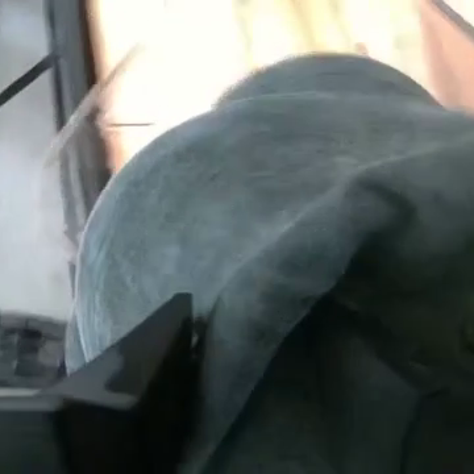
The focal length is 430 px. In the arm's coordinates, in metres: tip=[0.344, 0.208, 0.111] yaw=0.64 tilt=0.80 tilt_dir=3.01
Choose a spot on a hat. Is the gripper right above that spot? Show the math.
Hat: at (356, 263)
Where the gripper would land: (253, 315)
Offset right in the picture ≈ 0.030 m
Offset up in the picture ≈ 0.010 m
Picture right, in the arm's axes = (cos(yaw), sin(yaw)) = (cos(0.64), sin(0.64)) = (0.802, 0.597)
Picture up, in the arm's axes = (-sin(yaw), cos(yaw)) = (-0.597, 0.802)
Move = offset right × picture right + offset up × picture up = 0.030 × (0.802, 0.597) + 0.010 × (-0.597, 0.802) = (0.018, 0.026) m
Goal = tip + move = (0.344, 0.208) + (0.018, 0.026) = (0.362, 0.234) m
Length of the move = √(0.018² + 0.026²) = 0.032 m
Lined up (within 0.02 m)? 0.032 ≥ 0.02, so no
